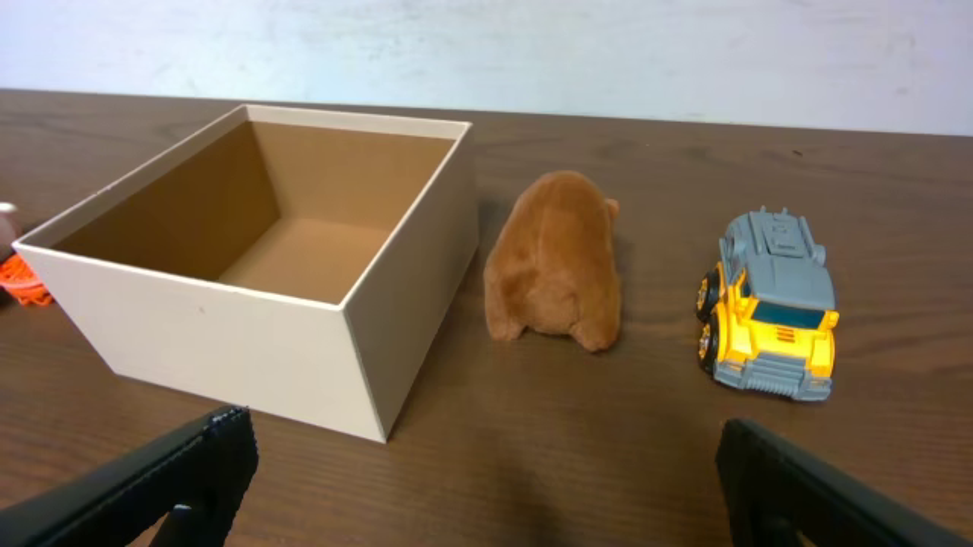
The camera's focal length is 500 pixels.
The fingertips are 15.5 cm off the table.
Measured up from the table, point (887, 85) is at 4.8 cm.
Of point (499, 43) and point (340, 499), point (340, 499) is lower.
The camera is 24.3 cm above the table.
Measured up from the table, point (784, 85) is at 4.5 cm.
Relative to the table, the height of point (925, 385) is 0.0 cm.
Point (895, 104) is 2.9 cm above the table.
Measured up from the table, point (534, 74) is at 4.7 cm.
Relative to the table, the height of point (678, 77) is 4.8 cm.
